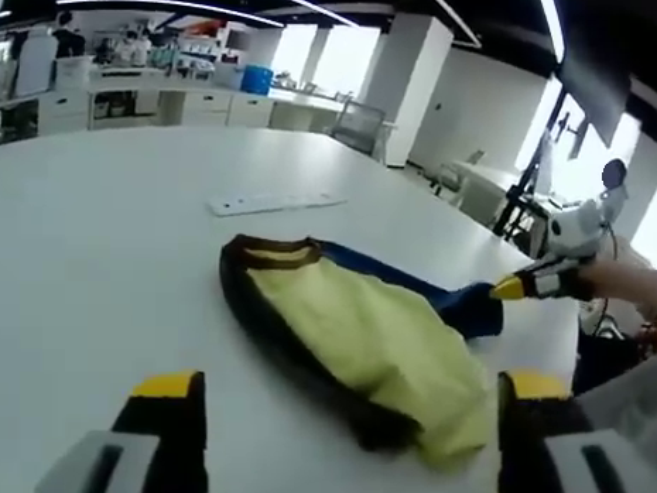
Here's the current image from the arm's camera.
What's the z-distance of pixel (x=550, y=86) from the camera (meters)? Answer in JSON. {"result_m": 3.365}
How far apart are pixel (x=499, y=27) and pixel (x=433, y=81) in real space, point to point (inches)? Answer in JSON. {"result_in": 60.2}
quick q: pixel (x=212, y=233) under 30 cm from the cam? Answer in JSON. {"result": false}
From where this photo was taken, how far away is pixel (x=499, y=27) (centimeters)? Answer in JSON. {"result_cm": 303.2}
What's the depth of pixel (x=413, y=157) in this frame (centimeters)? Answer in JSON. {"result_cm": 528.7}
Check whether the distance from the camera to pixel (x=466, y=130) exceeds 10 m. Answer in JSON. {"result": false}
